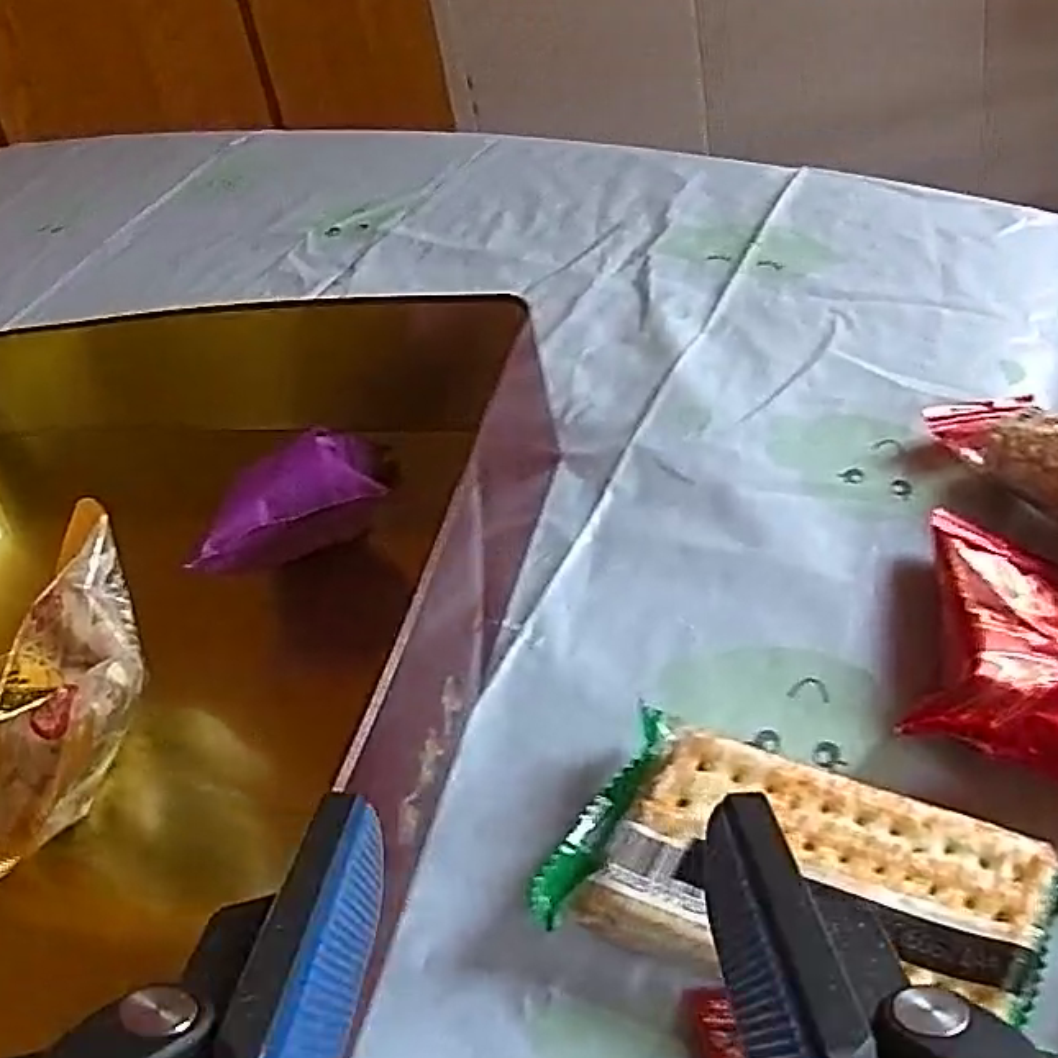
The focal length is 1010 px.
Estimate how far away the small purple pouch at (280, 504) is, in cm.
29.3
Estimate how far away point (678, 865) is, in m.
0.194
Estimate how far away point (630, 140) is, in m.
1.420
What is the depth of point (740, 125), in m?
1.315
